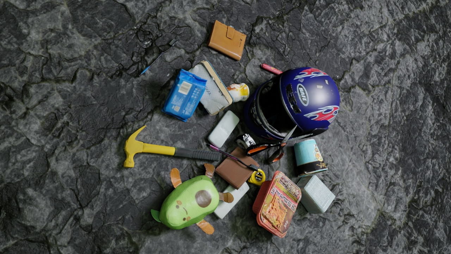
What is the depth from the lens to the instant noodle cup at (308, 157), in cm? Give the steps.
Edges: (304, 140), (313, 173)
Actual size across the line of sight ≈ 12.6 cm
Size in pixels = √((313 - 304)² + (173 - 140)²) = 34 px
Focal length ≈ 320 px
Depth = focal length × actual size / size in pixels = 320 × 12.6 / 34 = 118.6 cm
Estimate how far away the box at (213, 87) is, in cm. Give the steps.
Edges: (194, 65), (223, 110)
Actual size across the line of sight ≈ 17.1 cm
Size in pixels = √((223 - 194)² + (110 - 65)²) = 54 px
Depth = focal length × actual size / size in pixels = 320 × 17.1 / 54 = 101.3 cm
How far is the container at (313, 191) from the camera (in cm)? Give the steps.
Edges: (299, 179), (327, 209)
Actual size across the line of sight ≈ 14.7 cm
Size in pixels = √((327 - 299)² + (209 - 179)²) = 41 px
Depth = focal length × actual size / size in pixels = 320 × 14.7 / 41 = 114.7 cm
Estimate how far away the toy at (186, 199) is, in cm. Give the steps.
Edges: (208, 163), (174, 229)
Actual size across the line of sight ≈ 22.1 cm
Size in pixels = √((208 - 174)² + (229 - 163)²) = 74 px
Depth = focal length × actual size / size in pixels = 320 × 22.1 / 74 = 95.6 cm
